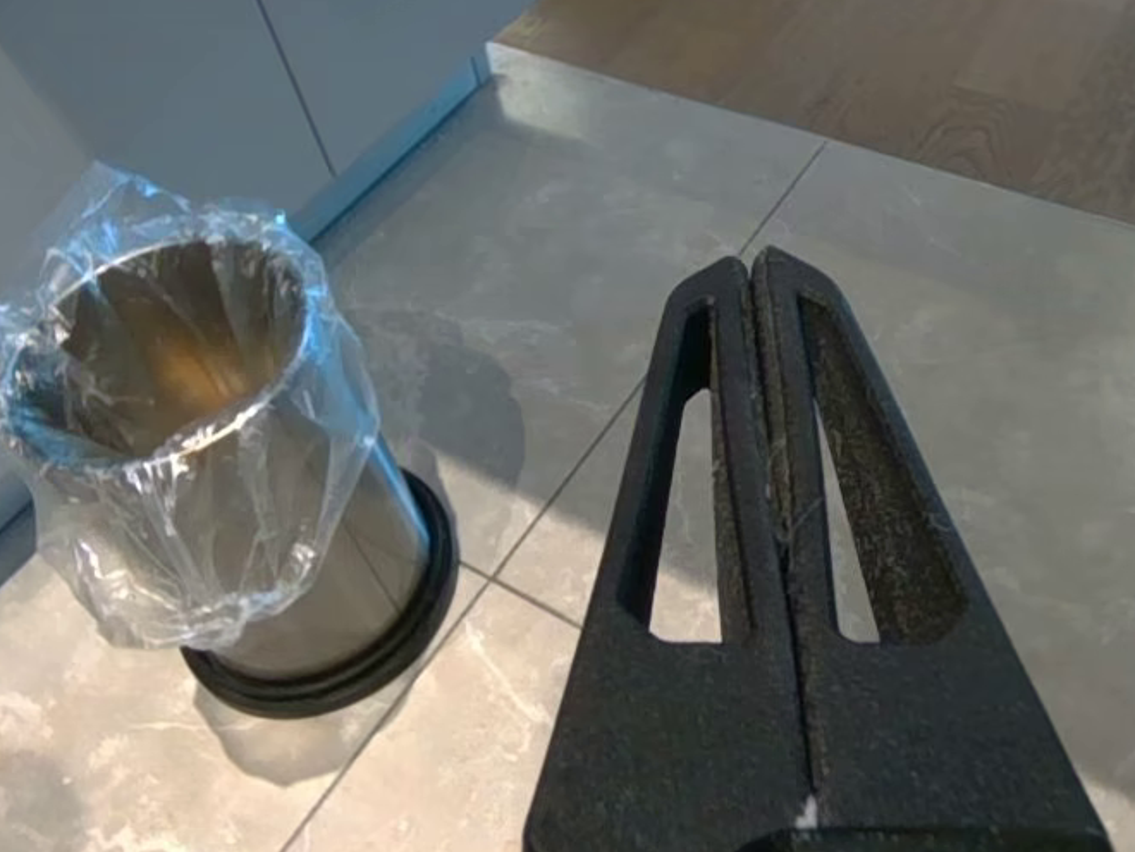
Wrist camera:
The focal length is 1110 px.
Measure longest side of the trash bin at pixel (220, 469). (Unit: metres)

Probably 0.401m.

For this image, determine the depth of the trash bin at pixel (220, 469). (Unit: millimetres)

It's roughly 635mm from the lens.

